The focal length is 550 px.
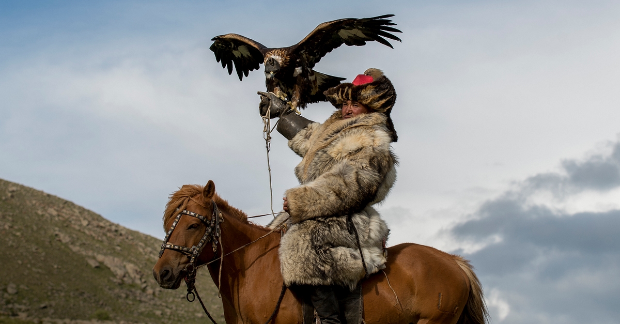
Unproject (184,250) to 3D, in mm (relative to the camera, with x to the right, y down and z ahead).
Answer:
(-1062, 749, 4660)

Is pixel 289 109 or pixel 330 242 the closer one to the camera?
pixel 330 242

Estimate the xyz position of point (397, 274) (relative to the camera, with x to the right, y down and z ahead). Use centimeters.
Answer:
(83, 108, 526)

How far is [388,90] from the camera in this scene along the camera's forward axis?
5.71m

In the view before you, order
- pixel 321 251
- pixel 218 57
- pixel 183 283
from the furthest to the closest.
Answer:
pixel 183 283 → pixel 218 57 → pixel 321 251

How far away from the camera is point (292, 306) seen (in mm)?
5000

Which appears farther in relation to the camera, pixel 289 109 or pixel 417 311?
pixel 289 109

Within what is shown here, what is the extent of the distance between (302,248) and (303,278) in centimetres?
26

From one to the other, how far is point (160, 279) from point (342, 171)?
6.11 ft

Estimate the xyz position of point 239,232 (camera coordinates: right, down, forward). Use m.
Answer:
(-0.66, 0.67, 5.18)

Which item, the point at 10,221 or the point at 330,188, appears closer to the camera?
the point at 330,188

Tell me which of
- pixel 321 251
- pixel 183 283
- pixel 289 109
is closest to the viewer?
pixel 321 251

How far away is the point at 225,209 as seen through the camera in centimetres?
525

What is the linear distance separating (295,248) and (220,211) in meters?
0.78

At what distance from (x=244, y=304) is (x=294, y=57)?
3932mm

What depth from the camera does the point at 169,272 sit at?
15.1ft

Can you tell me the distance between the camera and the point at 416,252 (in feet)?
17.9

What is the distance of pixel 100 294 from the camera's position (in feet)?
114

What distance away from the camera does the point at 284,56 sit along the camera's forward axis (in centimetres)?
768

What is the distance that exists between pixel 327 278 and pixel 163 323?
31469 millimetres

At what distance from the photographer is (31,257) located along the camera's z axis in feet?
116

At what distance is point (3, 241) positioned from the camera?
117 feet

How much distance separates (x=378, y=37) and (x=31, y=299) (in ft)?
96.5
